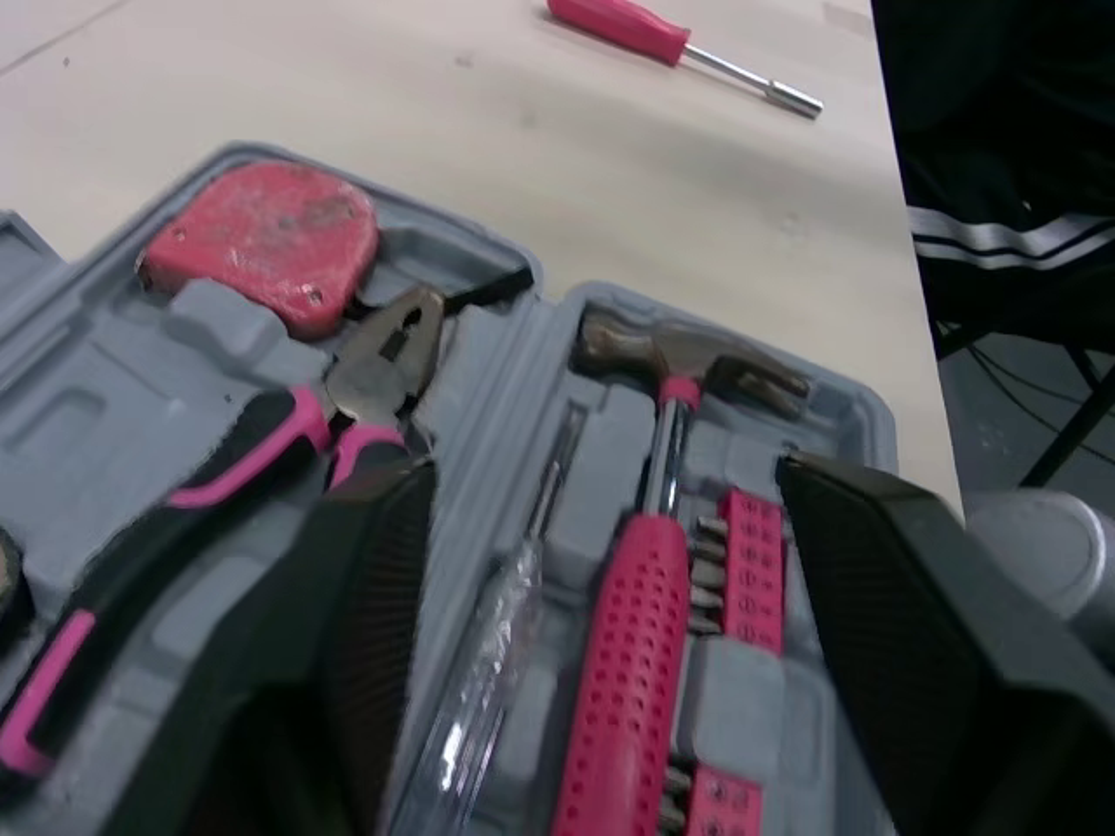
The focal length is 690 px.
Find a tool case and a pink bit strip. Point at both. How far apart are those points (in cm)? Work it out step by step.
Tool case: pixel (126, 378), depth ≈ 18.1 cm
Pink bit strip: pixel (307, 422), depth ≈ 17.3 cm
Gap across the image ≈ 5.2 cm
Depth gap = 18.1 − 17.3 = 0.8 cm
Total distance = √(gap across the image² + depth gap²) = √(5.2² + 0.8²) = 5.3 cm
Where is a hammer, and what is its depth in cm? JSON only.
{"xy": [617, 753], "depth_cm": 14.7}
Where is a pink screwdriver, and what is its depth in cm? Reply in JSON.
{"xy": [636, 30], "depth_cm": 36.4}
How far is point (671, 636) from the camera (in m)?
0.163
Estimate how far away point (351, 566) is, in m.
0.070
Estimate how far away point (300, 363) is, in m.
0.193
